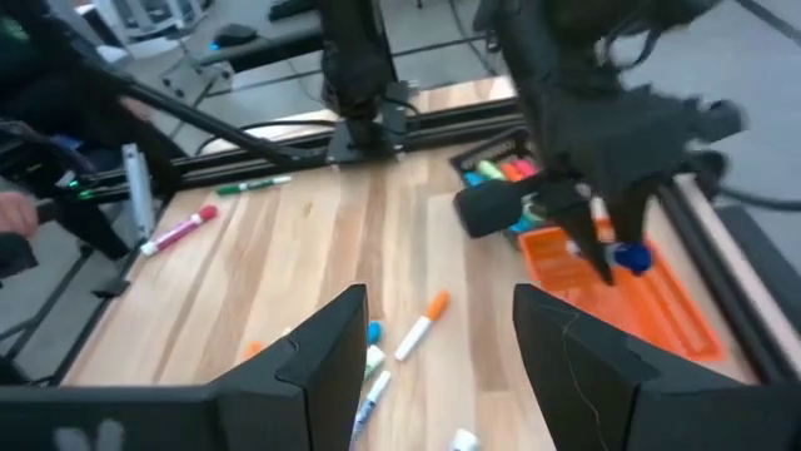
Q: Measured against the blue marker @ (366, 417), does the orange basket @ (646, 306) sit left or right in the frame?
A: Right
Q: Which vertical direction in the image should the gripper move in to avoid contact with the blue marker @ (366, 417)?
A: Up
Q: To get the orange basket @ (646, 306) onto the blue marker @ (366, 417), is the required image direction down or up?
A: Down
